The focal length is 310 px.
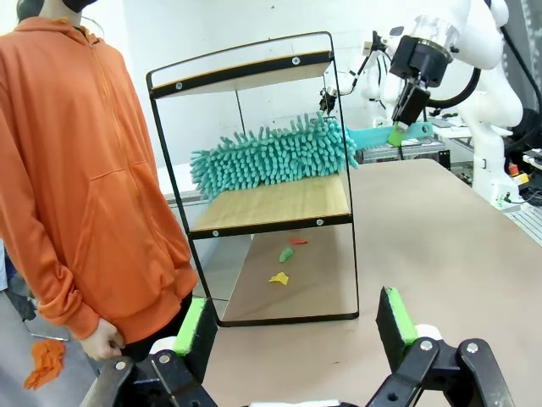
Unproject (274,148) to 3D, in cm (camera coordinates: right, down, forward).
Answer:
(0.5, -9.6, 49.1)

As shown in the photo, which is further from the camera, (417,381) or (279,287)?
(279,287)

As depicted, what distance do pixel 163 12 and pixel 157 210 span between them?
2311mm

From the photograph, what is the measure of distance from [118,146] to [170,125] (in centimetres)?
176.0

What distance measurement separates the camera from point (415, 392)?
0.228 ft

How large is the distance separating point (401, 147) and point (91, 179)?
1854 millimetres

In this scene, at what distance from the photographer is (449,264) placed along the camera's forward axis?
46.1 cm

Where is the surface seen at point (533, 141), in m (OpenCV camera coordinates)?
(2.244, -0.575, 1.896)

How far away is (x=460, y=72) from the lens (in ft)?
10.27

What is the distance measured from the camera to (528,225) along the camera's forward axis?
728mm

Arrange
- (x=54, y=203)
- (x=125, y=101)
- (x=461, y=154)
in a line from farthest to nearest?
(x=461, y=154) > (x=125, y=101) > (x=54, y=203)

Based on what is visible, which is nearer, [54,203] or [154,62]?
[54,203]

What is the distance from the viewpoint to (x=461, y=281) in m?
0.42

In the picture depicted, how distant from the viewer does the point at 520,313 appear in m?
0.31

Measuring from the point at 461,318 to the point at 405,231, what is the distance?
0.900 ft

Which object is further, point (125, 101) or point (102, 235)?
point (125, 101)

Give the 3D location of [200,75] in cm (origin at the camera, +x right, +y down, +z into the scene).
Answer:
(-7.6, -14.1, 29.9)

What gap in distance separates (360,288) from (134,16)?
2.22m

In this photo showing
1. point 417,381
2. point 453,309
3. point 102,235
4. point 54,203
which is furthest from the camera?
point 102,235

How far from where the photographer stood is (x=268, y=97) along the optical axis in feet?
11.48

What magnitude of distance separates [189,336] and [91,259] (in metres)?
0.49

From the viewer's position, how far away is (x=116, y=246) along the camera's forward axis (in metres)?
0.53

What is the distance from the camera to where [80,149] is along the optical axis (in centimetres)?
46.6
